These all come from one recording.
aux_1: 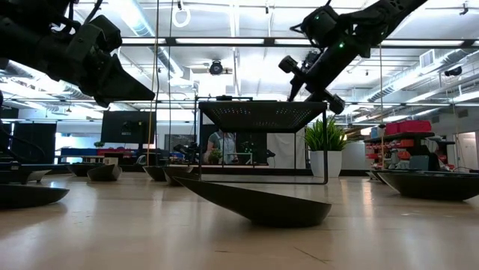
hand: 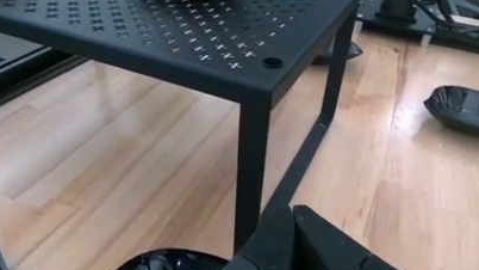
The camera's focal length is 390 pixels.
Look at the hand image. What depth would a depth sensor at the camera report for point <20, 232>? 27.1 centimetres.
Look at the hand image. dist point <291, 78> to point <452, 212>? 20.8 centimetres.
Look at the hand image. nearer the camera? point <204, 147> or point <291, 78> Point <291, 78>.
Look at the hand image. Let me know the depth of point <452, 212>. 30.4 centimetres.
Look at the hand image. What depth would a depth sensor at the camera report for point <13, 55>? 45.2 centimetres.
